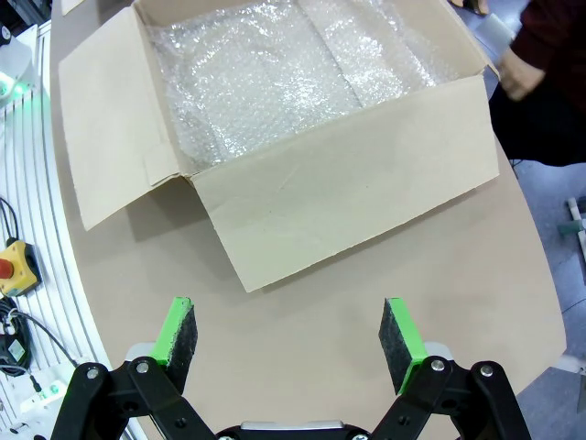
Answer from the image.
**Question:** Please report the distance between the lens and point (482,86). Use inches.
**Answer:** 13.5

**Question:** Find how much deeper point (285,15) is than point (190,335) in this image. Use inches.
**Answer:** 11.7

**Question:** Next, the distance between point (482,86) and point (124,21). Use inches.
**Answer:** 17.5

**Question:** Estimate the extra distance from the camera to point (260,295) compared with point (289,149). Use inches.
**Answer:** 1.9

